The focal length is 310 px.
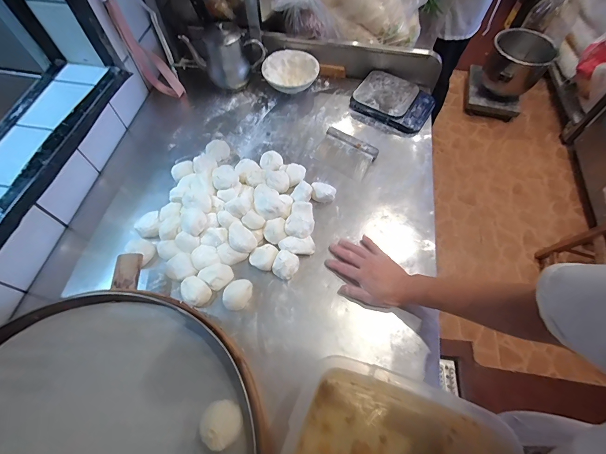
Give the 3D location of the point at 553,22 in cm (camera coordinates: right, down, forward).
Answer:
(148.9, -121.7, 180.6)

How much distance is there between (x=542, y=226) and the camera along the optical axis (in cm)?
153.6

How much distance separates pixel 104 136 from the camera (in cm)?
76.4

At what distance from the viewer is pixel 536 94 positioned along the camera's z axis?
189.4 cm

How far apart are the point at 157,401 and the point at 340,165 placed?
23.38 inches

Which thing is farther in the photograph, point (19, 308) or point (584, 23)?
point (584, 23)

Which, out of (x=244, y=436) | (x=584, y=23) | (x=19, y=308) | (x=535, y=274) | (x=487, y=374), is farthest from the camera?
(x=584, y=23)

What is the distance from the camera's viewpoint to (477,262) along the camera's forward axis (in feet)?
4.827

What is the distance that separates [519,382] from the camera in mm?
1222

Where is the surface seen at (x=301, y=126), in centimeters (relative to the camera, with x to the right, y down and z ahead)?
(-0.4, -27.1, 82.9)

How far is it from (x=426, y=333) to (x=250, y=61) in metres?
0.847

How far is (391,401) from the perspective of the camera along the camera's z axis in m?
0.525

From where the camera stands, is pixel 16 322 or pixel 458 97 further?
pixel 458 97

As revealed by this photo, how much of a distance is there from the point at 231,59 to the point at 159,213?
46.4 centimetres

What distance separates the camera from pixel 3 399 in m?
0.477

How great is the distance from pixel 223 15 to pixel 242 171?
43.6 centimetres

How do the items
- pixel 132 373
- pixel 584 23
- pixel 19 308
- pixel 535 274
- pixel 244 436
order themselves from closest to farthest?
1. pixel 244 436
2. pixel 132 373
3. pixel 19 308
4. pixel 535 274
5. pixel 584 23

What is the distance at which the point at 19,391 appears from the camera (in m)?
0.482

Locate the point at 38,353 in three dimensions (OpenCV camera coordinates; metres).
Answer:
(-0.426, 0.204, 0.506)

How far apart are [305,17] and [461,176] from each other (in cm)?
124.3

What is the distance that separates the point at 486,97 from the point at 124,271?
85.39 inches

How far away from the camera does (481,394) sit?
4.107ft
